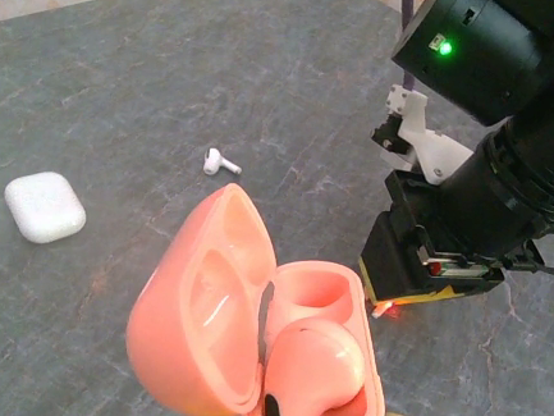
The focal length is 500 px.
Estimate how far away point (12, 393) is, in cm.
28.8
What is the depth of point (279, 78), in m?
0.537
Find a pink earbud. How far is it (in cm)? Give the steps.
Pixel: (315, 369)
Edge pixels: (264, 378), (364, 378)
Apparent size = 364 - 264 = 100 px
True size ≈ 1.5 cm
Distance = focal length * true size / apparent size = 500 * 1.5 / 100 = 7.5 cm
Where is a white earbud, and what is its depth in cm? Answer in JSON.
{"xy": [213, 163], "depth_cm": 42.3}
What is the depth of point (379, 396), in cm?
7.9
